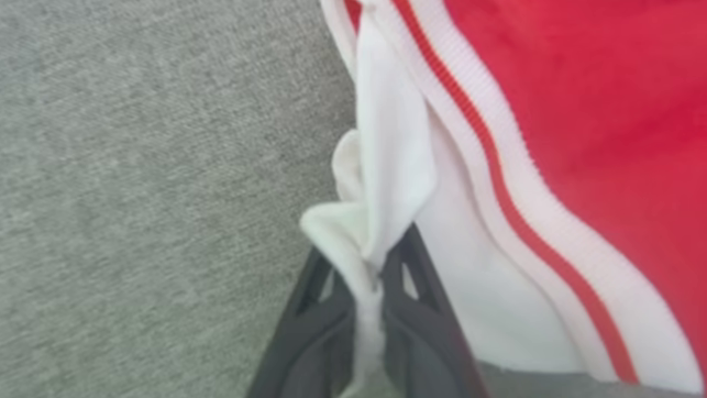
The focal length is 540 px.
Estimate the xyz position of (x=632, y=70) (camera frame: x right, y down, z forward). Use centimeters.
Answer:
(6.0, -2.8, 11.2)

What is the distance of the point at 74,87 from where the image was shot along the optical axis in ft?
0.43

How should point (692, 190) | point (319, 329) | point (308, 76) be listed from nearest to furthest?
point (319, 329) < point (692, 190) < point (308, 76)

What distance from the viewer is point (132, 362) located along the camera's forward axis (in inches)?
4.87

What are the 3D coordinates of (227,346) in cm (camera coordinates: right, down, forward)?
(-2.9, 3.4, 12.4)

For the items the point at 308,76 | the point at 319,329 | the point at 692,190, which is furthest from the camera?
the point at 308,76

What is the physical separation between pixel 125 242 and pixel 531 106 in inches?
3.80

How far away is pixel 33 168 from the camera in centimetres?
12.9

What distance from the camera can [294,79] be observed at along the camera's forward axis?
0.435 ft

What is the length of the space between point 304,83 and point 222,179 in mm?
31

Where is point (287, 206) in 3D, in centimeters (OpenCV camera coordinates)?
(-1.6, 0.2, 12.8)

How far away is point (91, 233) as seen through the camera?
0.417 feet

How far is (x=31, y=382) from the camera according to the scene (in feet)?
0.40

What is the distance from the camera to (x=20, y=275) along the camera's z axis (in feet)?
0.41

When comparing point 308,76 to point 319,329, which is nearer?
point 319,329

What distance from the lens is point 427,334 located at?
0.07m

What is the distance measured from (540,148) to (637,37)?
33 millimetres

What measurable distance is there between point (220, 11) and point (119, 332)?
0.264 feet

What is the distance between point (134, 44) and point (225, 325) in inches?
2.83

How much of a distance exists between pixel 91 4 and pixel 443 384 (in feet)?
0.41

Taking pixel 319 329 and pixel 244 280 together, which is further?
pixel 244 280

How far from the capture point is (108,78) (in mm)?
132
